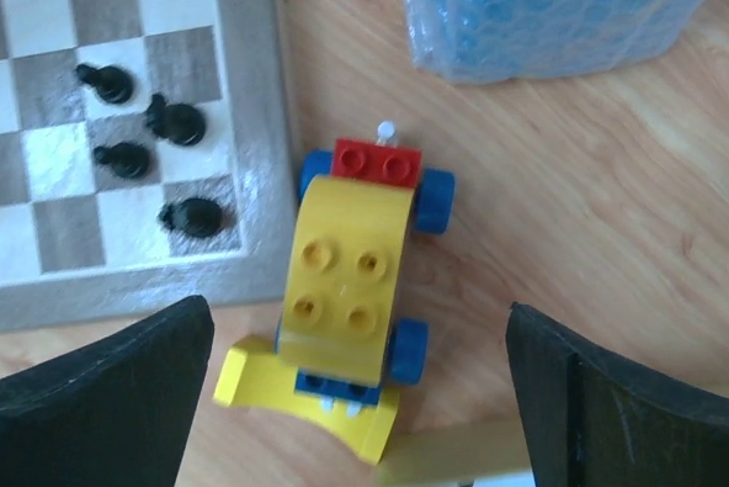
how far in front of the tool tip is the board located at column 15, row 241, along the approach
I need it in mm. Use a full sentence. Projected onto the approach axis, the distance from the fingertips to the board located at column 15, row 241 comes to 64 mm.
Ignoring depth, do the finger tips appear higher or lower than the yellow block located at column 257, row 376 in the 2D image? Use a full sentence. In the 2D image, the finger tips appear higher than the yellow block located at column 257, row 376.
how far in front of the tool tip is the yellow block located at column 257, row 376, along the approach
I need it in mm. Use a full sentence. Projected onto the approach axis, the distance from the fingertips to the yellow block located at column 257, row 376 comes to 19 mm.
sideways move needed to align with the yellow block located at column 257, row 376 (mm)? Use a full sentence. The TCP must translate sideways to align with the yellow block located at column 257, row 376, by 45 mm left.
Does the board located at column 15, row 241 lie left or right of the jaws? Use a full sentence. The board located at column 15, row 241 is positioned to the gripper's left.
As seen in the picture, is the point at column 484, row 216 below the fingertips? No.
